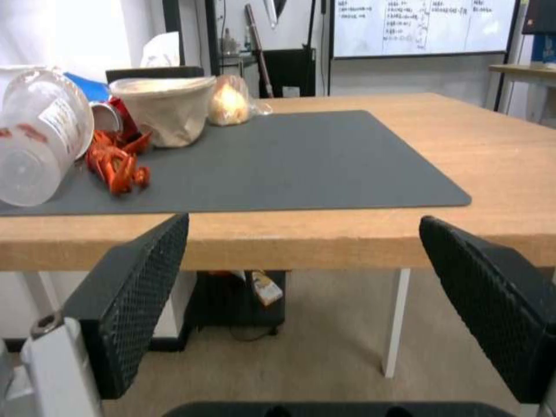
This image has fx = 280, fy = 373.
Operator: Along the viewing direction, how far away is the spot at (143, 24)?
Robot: 34 in or so.
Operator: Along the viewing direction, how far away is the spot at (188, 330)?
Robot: 46 in or so.
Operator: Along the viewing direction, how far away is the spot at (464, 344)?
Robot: 43 in or so.
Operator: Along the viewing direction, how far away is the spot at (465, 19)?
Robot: 93 in or so.
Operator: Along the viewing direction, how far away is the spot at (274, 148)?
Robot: 14 in or so.
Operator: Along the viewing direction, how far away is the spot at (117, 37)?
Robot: 30 in or so.
